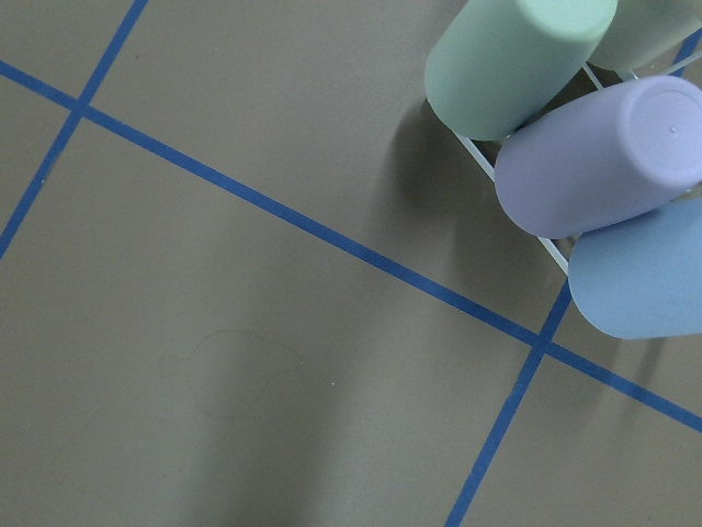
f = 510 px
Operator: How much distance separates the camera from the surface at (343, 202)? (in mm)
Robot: 386
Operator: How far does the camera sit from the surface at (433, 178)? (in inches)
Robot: 15.2
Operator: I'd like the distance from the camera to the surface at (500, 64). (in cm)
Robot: 26.1
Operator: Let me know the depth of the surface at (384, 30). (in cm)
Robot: 39.5
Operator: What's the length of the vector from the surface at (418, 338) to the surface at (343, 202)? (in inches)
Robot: 4.6
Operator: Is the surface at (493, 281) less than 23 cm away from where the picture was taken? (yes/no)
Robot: no
